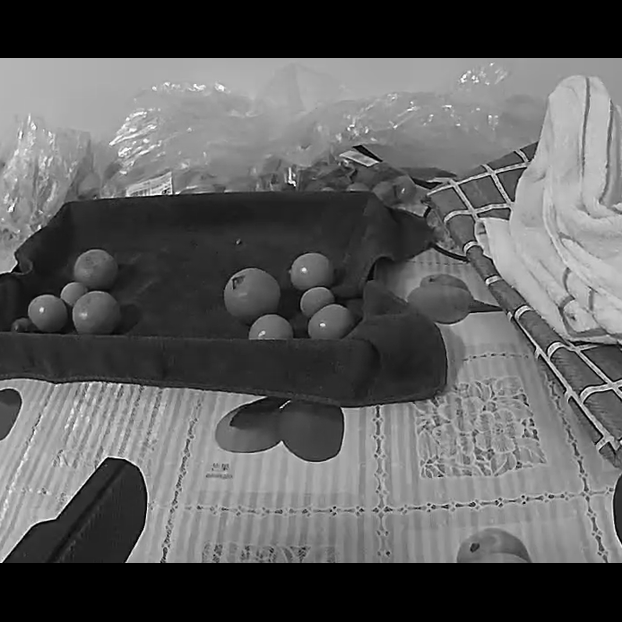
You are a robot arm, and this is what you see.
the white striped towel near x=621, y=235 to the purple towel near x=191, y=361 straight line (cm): 30.8
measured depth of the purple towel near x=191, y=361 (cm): 37.1
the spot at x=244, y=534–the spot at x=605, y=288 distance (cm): 28.0
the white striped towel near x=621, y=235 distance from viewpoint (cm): 33.2
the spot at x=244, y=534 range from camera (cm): 29.3
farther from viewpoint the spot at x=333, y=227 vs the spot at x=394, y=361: spot at x=333, y=227
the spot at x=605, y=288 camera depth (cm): 33.6
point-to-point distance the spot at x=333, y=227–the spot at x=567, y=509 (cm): 32.2
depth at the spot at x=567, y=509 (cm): 27.9
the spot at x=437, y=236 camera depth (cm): 50.4
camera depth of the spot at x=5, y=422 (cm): 36.7
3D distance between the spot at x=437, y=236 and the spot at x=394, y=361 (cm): 19.2
